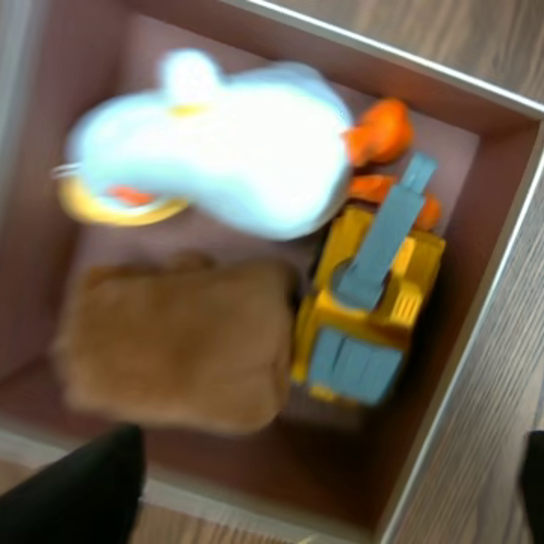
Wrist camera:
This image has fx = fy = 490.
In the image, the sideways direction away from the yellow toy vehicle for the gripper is left.
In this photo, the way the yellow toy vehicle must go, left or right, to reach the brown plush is left.
